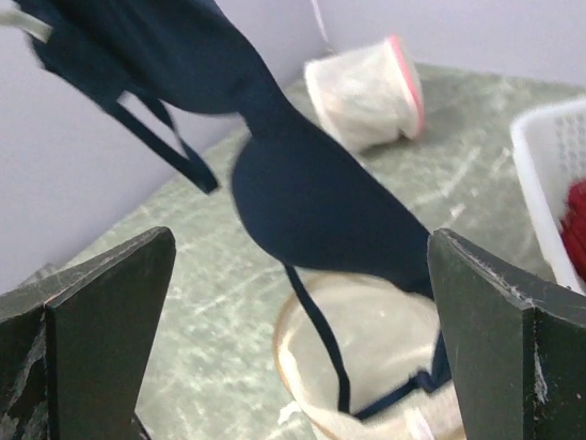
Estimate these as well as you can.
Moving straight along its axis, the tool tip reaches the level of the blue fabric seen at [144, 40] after 4.8 inches.
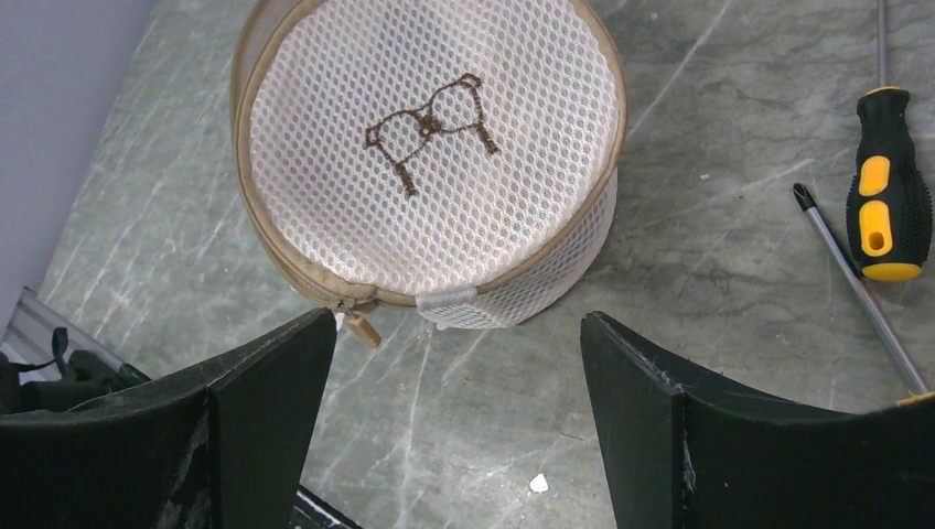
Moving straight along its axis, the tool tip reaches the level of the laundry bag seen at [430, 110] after 3.9 inches.
